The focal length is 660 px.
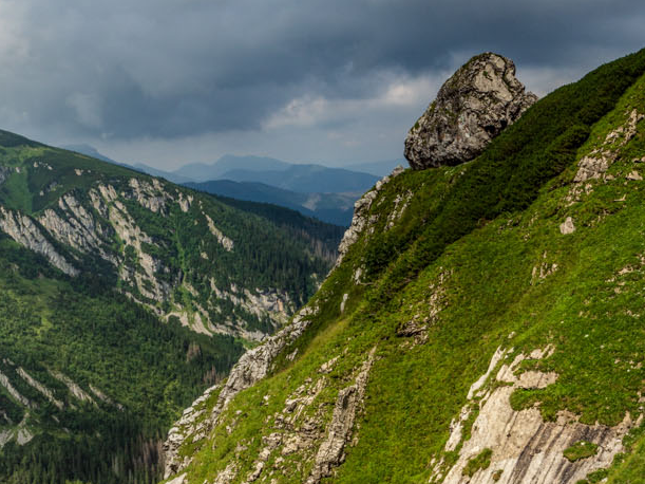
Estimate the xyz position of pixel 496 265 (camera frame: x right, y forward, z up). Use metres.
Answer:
(10.34, 49.63, -1.43)

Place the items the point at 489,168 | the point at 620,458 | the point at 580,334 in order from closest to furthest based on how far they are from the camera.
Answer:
the point at 620,458 → the point at 580,334 → the point at 489,168

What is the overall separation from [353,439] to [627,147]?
1037 inches

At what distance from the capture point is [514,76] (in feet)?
257

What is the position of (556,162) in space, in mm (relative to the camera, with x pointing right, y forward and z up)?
(16299, 57435, 6365)

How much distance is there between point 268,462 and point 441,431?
15.6 metres

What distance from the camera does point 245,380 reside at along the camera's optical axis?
7684 centimetres

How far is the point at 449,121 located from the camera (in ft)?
254

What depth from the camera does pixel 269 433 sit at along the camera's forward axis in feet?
172

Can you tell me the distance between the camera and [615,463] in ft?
92.7

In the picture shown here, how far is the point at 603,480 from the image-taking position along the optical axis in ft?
91.4

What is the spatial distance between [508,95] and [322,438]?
4534cm

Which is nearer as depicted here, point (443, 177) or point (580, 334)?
point (580, 334)

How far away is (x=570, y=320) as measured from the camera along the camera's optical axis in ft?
120

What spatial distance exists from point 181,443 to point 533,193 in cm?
4516

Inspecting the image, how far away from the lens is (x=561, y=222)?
48346 millimetres

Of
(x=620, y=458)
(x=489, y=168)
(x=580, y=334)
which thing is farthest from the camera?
(x=489, y=168)

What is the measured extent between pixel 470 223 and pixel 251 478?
2667 centimetres

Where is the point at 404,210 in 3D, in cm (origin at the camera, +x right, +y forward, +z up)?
(675, 7341, 344)

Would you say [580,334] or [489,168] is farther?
[489,168]

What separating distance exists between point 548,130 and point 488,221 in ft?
42.6

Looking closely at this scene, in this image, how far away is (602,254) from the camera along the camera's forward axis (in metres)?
41.3
